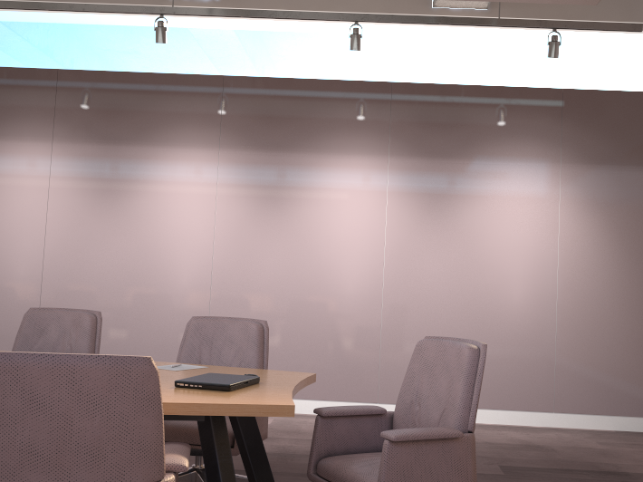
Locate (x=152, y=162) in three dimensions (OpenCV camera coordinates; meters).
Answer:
(-1.55, -0.72, 7.43)

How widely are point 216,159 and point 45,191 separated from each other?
5.27ft

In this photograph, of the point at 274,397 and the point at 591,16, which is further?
the point at 591,16

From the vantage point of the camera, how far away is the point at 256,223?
289 inches

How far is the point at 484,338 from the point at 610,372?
1144 mm

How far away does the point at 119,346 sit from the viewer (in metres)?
7.35

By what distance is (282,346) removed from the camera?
23.8 feet

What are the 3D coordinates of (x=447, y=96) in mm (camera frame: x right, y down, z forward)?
(1155, -1321, 7280)

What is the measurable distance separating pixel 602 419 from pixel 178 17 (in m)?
5.45

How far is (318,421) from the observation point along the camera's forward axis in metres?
3.52

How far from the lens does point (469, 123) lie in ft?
23.8

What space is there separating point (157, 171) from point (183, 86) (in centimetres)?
83

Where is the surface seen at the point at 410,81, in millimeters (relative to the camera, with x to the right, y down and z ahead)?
(856, -1524, 7643)

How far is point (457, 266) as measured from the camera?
7.19 meters

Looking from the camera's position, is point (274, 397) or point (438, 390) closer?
point (274, 397)

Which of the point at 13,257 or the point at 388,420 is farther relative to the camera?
the point at 13,257

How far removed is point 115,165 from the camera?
7.45 meters

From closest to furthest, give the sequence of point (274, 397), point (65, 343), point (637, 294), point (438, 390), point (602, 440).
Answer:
point (274, 397) → point (438, 390) → point (65, 343) → point (602, 440) → point (637, 294)

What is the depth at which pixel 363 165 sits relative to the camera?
287 inches

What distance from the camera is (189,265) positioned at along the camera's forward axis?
7.35 meters

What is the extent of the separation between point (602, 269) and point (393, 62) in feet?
8.98

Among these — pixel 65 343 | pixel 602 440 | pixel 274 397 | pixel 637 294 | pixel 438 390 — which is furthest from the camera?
pixel 637 294

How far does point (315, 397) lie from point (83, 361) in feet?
17.1
